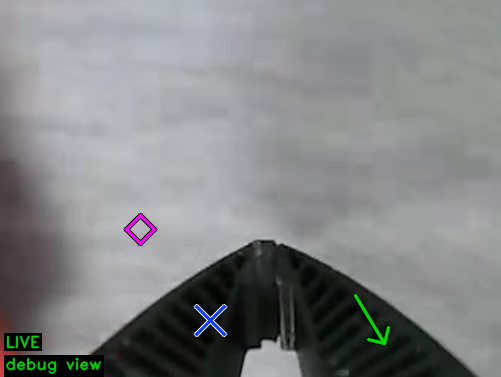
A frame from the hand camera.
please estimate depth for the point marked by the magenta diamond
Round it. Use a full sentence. Looking through the camera, the point marked by the magenta diamond is about 15 cm away.
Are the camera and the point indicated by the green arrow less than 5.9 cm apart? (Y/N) N.
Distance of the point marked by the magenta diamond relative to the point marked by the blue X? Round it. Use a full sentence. distance from the point marked by the blue X to the point marked by the magenta diamond is roughly 5 cm
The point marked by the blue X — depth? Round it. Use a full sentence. Relative to the camera, the point marked by the blue X sits at a depth of 11 cm.
